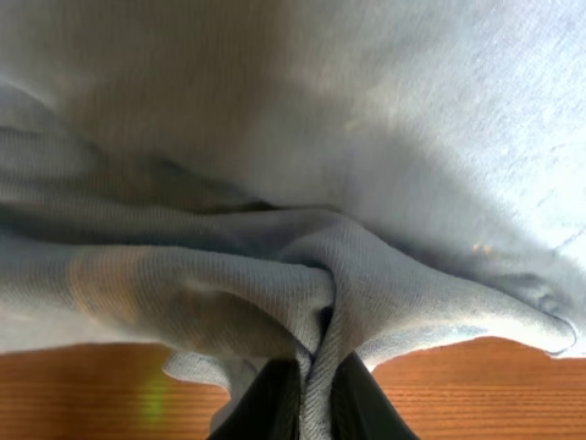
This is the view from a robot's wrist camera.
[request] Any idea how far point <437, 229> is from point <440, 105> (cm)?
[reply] 4.2
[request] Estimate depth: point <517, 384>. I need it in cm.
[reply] 18.5
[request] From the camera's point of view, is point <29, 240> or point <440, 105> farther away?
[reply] point <29, 240>
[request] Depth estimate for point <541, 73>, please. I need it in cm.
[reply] 9.5
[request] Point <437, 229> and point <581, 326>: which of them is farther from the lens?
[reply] point <581, 326>
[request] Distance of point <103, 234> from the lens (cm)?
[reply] 12.3
